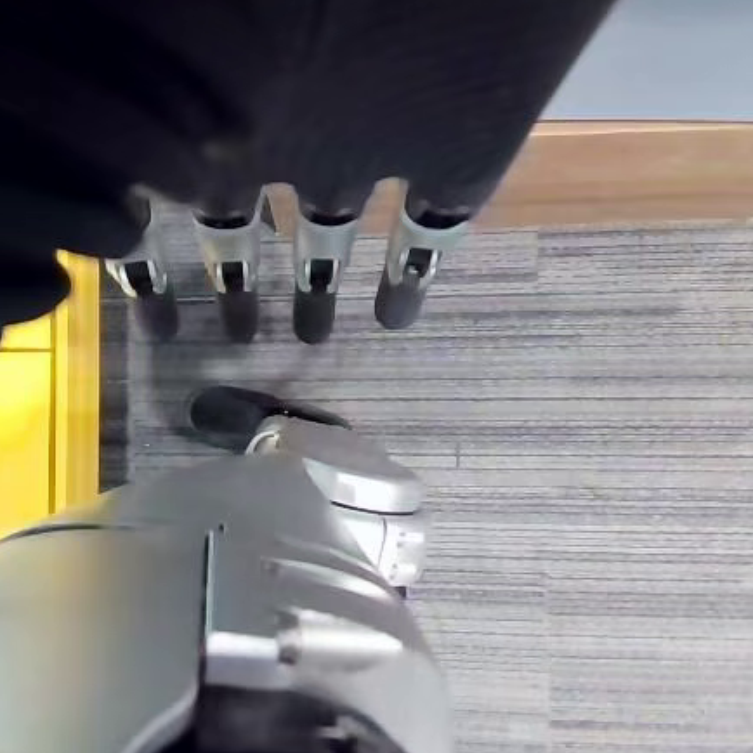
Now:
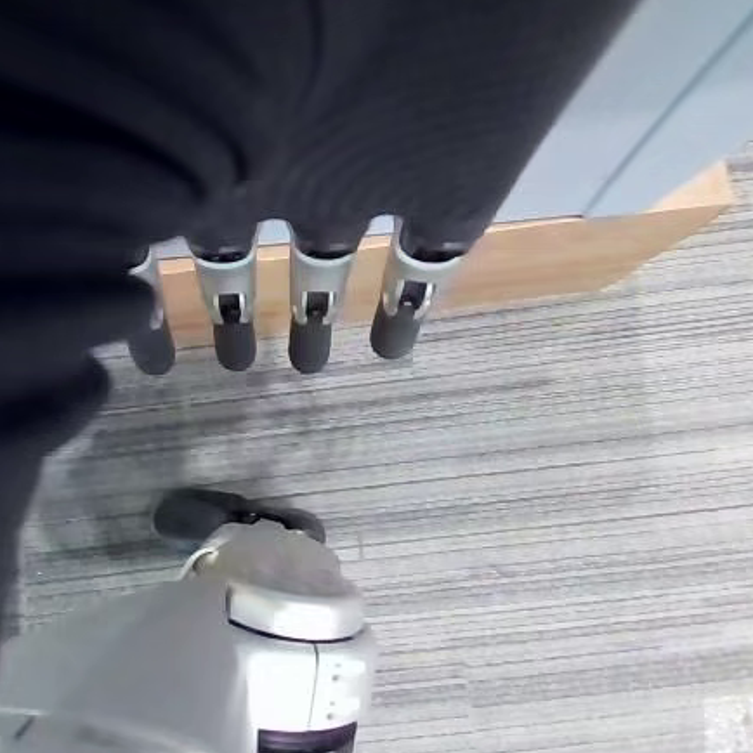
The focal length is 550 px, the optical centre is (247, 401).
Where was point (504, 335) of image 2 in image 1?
[638, 258]
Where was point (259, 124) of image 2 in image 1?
on the gripper
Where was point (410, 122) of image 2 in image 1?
on the gripper
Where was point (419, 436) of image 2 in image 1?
[533, 353]
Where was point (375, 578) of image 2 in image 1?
[469, 487]
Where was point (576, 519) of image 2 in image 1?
[681, 451]
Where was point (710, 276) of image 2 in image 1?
out of view
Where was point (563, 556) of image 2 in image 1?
[661, 485]
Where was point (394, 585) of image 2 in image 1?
[487, 495]
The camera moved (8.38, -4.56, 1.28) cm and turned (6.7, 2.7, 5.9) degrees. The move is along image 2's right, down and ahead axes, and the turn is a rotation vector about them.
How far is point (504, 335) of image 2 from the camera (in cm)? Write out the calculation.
Same point in image 1: (638, 258)
Lens distortion: small
Corrected for the turn = (638, 258) rotated by (-6.7, -2.7, -5.9) degrees = (578, 293)
Parallax in x = 578 - 504 = 74 px
Pixels from centre = 578 - 247 = 331 px
Depth = (focal length * move right - pixels from centre * move ahead) / parallax = (550 * 8.38 - 331 * 1.28) / 74 = (4609 - 423.68) / 74 = 4185.32 / 74 = 56.6 cm
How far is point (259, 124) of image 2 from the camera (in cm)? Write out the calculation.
Same point in image 1: it moves with the camera, so can't triangulate
Depth by eye ≈ 7.0 cm
